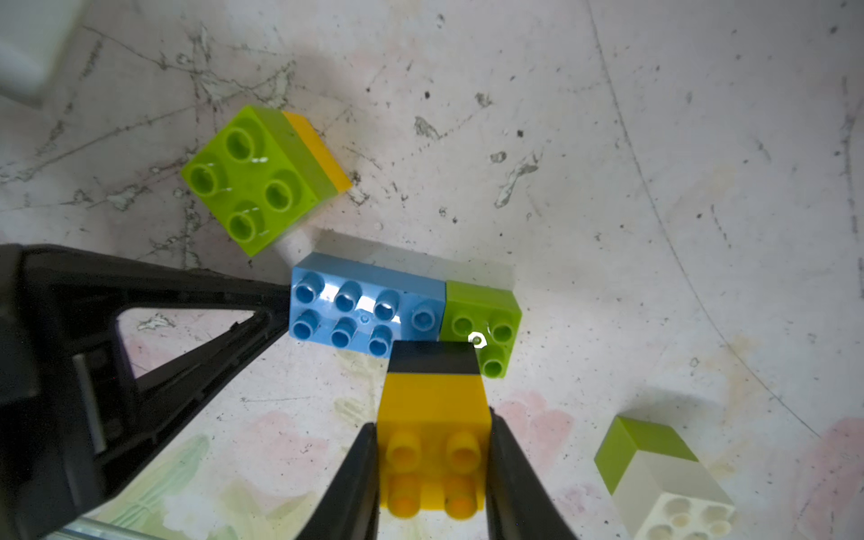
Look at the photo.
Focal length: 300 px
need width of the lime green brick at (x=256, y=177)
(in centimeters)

3.5 centimeters

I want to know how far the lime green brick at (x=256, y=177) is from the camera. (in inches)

3.6 inches

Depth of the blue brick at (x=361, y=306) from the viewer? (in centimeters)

12.5 centimeters

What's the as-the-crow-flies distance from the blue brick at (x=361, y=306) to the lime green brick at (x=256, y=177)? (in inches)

2.3 inches

